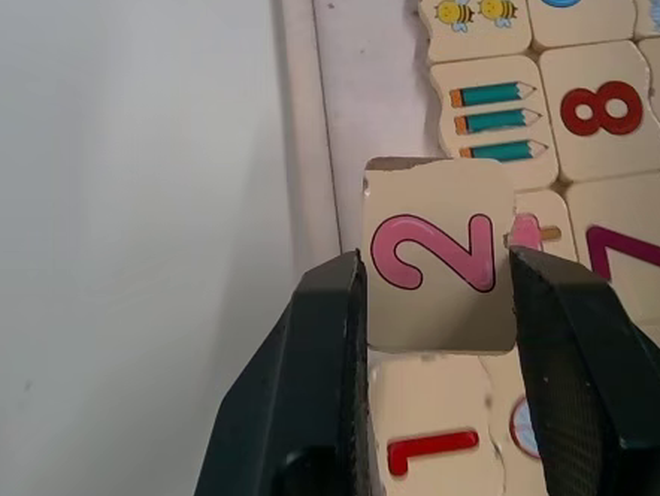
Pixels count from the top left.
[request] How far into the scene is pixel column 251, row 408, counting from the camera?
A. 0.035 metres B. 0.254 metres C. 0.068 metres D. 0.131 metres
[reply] C. 0.068 metres
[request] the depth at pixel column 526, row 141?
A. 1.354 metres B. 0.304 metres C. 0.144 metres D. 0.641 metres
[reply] C. 0.144 metres
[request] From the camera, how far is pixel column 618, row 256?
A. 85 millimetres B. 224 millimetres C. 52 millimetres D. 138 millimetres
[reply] D. 138 millimetres
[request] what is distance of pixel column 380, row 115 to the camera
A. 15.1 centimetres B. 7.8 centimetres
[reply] A. 15.1 centimetres
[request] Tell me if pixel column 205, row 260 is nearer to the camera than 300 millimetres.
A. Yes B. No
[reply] A. Yes
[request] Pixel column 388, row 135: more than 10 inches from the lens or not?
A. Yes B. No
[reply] B. No
